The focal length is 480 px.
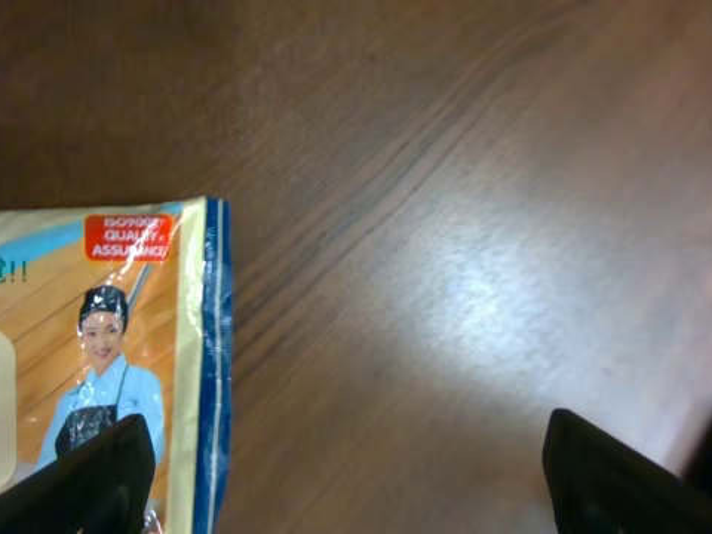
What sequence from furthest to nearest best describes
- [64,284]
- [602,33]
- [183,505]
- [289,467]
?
[602,33] → [289,467] → [183,505] → [64,284]

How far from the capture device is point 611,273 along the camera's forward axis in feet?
1.037

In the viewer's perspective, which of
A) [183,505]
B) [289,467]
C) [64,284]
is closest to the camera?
[64,284]

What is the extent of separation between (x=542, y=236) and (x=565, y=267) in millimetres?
28

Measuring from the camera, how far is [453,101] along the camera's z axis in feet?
0.848

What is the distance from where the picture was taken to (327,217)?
0.746ft

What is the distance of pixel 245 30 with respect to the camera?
0.688ft

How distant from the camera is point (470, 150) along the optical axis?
0.866 feet

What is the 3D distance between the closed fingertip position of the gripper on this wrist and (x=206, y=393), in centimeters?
10.0

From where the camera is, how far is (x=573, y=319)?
0.987 ft

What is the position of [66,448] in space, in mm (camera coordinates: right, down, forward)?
(-93, 58, 151)

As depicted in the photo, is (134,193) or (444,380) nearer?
(134,193)

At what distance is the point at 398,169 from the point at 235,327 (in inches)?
4.37

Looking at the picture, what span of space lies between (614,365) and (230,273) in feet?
0.865

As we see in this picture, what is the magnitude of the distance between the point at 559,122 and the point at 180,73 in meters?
0.219

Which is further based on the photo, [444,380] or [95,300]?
[444,380]

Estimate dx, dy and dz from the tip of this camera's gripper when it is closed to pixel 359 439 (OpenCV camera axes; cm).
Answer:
(0.4, 5.1, 14.2)

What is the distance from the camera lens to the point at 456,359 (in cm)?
26.1

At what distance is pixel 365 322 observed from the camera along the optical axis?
0.237 metres

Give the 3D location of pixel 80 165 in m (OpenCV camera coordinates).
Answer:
(-0.106, -0.039, 0.183)

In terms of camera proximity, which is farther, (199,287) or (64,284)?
(199,287)

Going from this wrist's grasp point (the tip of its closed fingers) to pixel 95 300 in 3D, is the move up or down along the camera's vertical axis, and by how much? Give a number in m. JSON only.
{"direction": "up", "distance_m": 0.023}

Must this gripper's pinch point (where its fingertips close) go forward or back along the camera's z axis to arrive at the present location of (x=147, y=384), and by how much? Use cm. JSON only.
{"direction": "forward", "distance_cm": 7.1}

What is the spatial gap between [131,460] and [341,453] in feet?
0.527

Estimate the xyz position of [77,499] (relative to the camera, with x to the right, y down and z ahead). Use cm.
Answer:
(-4.1, 3.4, 7.0)

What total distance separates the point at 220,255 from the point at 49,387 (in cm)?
7.0

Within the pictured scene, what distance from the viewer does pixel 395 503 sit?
0.809 feet
